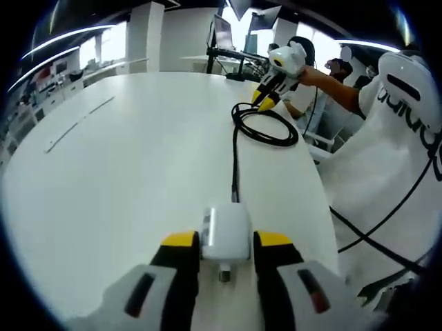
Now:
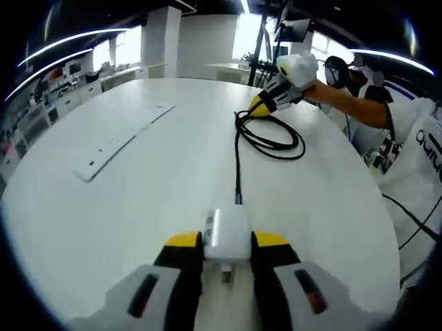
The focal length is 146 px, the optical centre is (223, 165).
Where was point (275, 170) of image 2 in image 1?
[144, 132]
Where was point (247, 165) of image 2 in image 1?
[126, 130]
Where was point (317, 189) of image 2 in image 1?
[176, 145]
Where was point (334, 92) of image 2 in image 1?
moved
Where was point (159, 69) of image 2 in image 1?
[141, 64]
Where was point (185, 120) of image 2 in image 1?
[113, 106]
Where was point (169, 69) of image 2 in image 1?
[151, 63]
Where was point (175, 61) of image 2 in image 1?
[157, 55]
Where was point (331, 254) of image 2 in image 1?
[149, 205]
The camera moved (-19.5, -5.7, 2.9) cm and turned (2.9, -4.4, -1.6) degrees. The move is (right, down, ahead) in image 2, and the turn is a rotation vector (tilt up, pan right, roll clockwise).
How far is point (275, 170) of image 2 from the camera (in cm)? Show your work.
In image 1: (144, 132)
Lens distortion: too large to triangulate
Depth ≈ 20.6 cm
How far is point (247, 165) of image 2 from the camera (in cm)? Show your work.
In image 1: (126, 130)
Lens distortion: too large to triangulate
Depth ≈ 20.7 cm
